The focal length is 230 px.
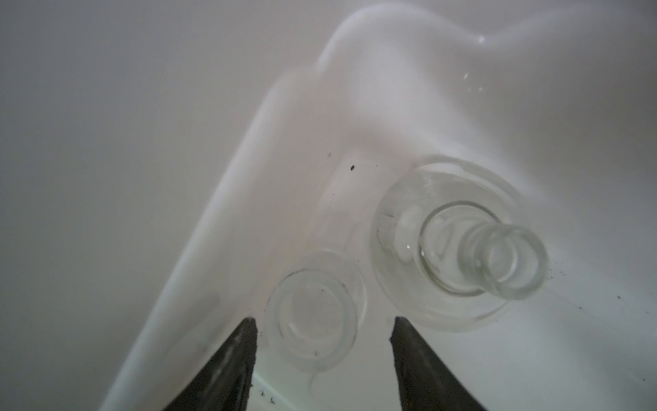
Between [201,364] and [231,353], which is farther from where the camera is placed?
[201,364]

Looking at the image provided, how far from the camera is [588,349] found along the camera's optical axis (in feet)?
0.49

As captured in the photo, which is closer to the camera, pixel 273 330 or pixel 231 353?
pixel 231 353

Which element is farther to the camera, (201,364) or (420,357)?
(201,364)

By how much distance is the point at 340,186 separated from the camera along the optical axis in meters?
0.16

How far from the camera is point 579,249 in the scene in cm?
15.4

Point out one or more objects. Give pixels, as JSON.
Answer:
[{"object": "small glass dish", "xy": [312, 312]}, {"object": "glass flask", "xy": [459, 245]}]

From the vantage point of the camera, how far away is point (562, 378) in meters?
0.15

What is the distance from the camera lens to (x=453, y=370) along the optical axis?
15.2cm

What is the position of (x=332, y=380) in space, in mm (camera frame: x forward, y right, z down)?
(156, 5, 112)

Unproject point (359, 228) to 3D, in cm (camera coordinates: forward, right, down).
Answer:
(15.9, 2.3, 1.7)

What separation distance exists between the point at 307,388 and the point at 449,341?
0.329ft

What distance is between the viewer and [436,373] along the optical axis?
0.07 metres

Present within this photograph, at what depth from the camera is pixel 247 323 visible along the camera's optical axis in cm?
9.3

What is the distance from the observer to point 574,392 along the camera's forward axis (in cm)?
14.9

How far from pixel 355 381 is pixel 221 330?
0.322ft

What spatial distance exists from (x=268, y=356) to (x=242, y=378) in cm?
9.0
